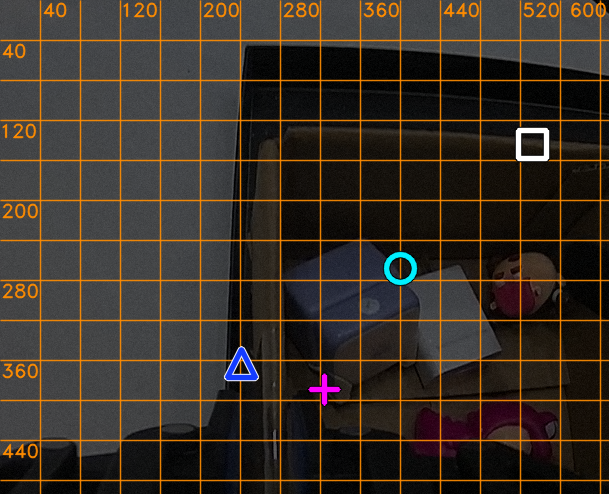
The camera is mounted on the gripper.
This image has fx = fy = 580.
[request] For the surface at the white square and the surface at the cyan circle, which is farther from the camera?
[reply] The surface at the cyan circle
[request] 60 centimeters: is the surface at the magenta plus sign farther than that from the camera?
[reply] No
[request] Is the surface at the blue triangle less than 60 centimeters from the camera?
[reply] Yes
